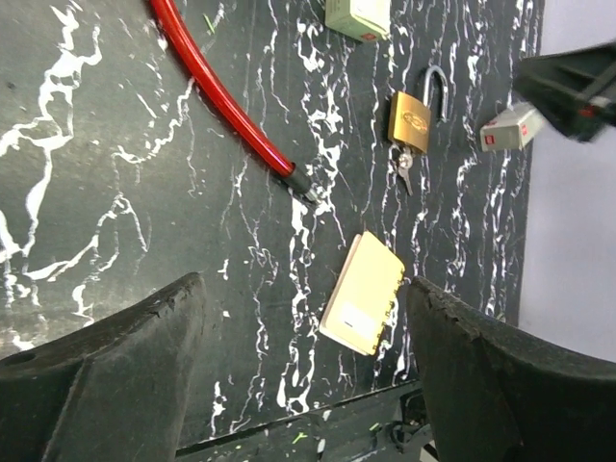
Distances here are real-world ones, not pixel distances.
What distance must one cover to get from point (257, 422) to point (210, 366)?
7.4 cm

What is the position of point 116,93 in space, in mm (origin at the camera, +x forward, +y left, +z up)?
(260, 119, 86)

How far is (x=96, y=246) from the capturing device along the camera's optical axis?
0.256 meters

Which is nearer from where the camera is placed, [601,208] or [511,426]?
[511,426]

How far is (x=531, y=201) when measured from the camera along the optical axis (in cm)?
74.7

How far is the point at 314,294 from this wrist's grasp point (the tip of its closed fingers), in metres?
0.238

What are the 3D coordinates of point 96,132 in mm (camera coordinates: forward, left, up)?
(253, 129, 60)

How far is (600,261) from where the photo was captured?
26.18 inches

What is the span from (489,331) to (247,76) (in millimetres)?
286

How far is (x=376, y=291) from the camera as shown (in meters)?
0.427

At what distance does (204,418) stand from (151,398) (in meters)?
0.240

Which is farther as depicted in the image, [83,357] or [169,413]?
[169,413]

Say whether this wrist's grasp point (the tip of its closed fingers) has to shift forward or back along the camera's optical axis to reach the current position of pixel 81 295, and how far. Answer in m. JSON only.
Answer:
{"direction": "forward", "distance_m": 0.102}

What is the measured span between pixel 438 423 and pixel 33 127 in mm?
249

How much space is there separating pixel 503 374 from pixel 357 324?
343 mm

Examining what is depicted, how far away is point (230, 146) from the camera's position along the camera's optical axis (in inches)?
12.47

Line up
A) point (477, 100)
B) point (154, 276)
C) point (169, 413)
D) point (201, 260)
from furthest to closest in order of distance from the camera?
1. point (477, 100)
2. point (201, 260)
3. point (154, 276)
4. point (169, 413)

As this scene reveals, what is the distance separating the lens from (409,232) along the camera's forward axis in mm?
481

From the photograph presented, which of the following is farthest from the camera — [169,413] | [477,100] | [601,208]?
[601,208]

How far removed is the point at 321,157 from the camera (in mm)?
382

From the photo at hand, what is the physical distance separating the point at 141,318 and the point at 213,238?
21.4cm

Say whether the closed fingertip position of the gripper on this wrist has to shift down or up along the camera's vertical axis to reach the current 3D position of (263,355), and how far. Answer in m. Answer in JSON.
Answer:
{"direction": "down", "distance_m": 0.085}

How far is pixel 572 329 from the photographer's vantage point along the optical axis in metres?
0.690

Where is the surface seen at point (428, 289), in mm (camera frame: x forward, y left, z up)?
(123, -36, -17)

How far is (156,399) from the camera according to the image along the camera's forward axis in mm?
102

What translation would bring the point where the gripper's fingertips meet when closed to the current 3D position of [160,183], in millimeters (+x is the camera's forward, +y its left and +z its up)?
(132, 98, 51)

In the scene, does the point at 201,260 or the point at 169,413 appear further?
the point at 201,260
